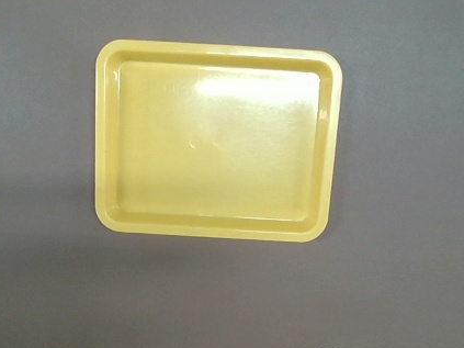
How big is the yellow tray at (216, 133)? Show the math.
True size ≈ 33.0 cm
Opposite edges: (97, 134), (334, 148)
Size in pixels = sqrt((334 - 97)^2 + (148 - 134)^2) = 237 px
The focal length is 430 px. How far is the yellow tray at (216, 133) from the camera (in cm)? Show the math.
Depth = focal length * true size / size in pixels = 430 * 33.0 / 237 = 59.9 cm
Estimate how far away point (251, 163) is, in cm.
61.6
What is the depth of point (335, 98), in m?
0.573
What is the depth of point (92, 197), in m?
0.629
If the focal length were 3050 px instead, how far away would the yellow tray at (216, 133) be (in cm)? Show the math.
Depth = focal length * true size / size in pixels = 3050 * 33.0 / 237 = 424.7 cm
